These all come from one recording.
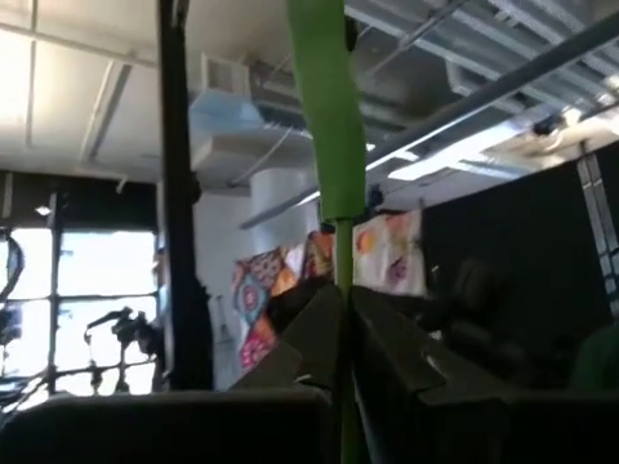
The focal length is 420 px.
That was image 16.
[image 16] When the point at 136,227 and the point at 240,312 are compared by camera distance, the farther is the point at 136,227.
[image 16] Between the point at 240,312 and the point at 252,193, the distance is 1.56m.
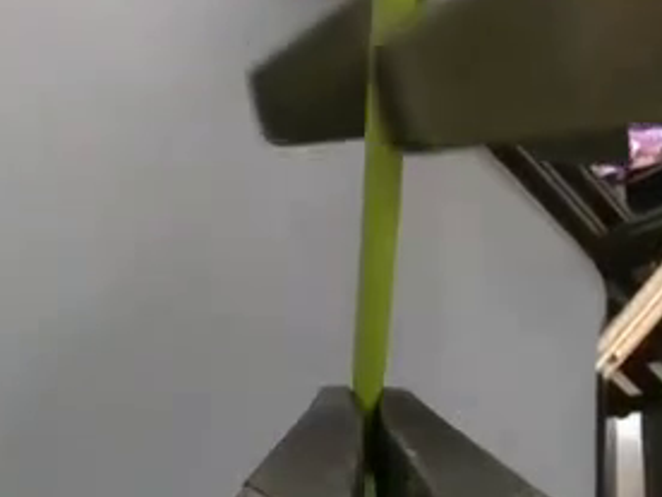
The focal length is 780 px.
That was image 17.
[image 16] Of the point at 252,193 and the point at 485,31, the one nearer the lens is the point at 485,31.
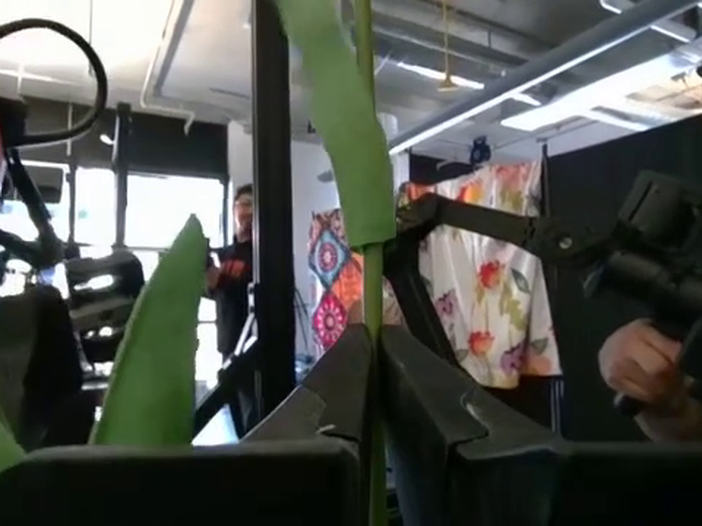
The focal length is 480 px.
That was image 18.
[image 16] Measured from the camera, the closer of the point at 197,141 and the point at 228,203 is the point at 197,141.
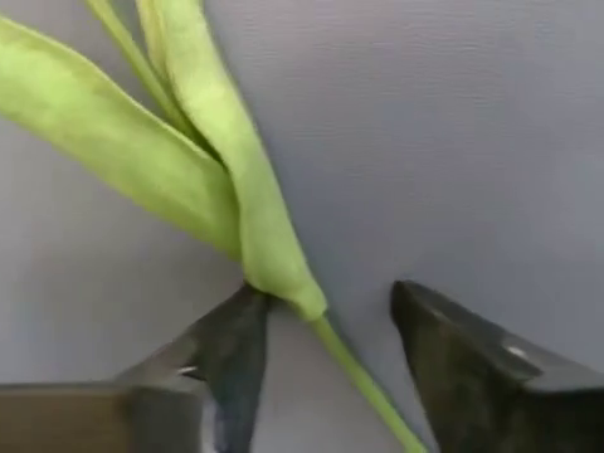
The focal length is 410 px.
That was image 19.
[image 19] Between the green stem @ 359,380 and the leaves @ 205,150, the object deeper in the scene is the green stem.
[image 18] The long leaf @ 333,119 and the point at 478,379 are 2.45m apart.
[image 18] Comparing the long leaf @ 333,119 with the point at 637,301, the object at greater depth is the point at 637,301.
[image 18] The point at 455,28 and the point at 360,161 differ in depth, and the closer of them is the point at 360,161.
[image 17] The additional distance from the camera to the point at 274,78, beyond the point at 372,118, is 0.02m.
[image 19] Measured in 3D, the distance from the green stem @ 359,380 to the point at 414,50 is 0.08m.
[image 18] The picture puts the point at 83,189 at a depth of 3.93m.
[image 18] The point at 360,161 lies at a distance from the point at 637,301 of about 0.46m.
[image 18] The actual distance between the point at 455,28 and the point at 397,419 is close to 3.90m.
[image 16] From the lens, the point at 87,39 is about 2.78m away.
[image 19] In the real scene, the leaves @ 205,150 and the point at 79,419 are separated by 0.06m, point to point.
